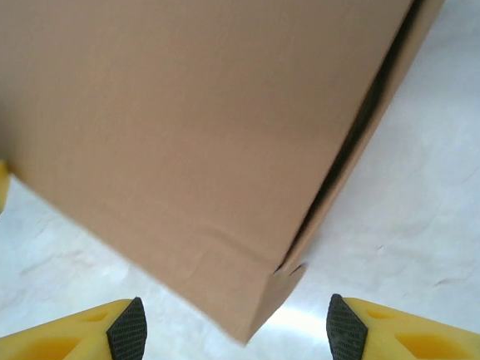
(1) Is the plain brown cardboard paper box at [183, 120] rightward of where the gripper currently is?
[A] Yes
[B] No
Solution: [B]
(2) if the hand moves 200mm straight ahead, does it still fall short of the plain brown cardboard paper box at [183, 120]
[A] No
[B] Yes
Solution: [A]
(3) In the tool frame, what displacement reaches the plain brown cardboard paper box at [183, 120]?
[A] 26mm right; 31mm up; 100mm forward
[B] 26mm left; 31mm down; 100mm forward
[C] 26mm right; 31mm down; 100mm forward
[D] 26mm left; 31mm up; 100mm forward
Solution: [D]
